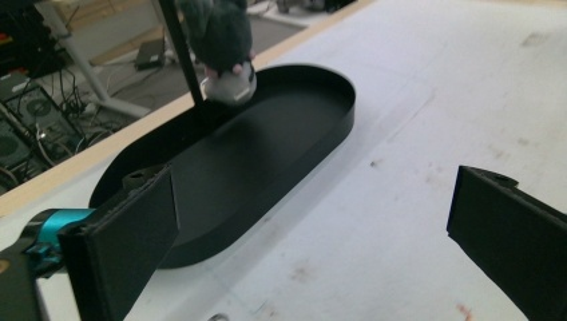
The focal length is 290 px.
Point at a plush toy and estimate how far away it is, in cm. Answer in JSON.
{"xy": [217, 23], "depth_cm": 25.2}
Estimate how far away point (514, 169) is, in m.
0.253
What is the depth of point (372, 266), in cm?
20.6
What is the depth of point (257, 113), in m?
0.360
